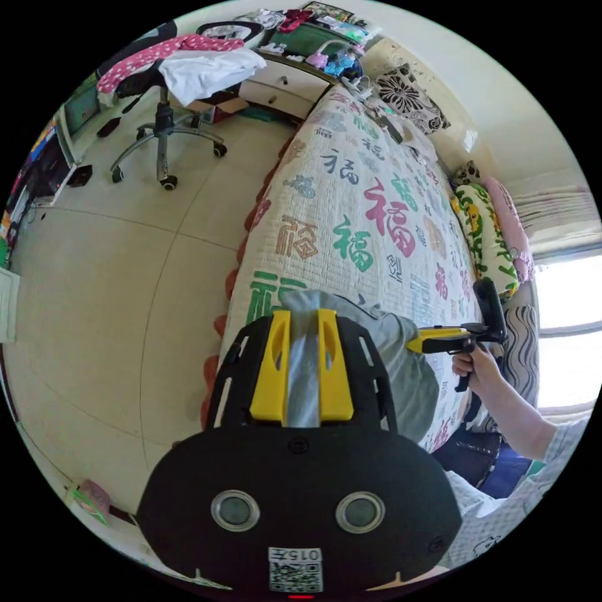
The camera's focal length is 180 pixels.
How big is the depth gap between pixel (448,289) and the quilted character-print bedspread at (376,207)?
16.9 cm
